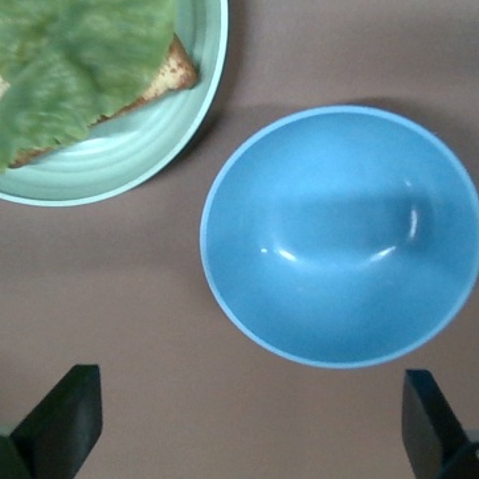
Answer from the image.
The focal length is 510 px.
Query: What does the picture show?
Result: An empty blue bowl sits beside a light green plate holding bread topped with a green leaf, with dark gripper fingers at the bottom edge.
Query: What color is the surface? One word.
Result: Brown
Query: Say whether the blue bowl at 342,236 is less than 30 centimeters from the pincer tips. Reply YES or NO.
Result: YES
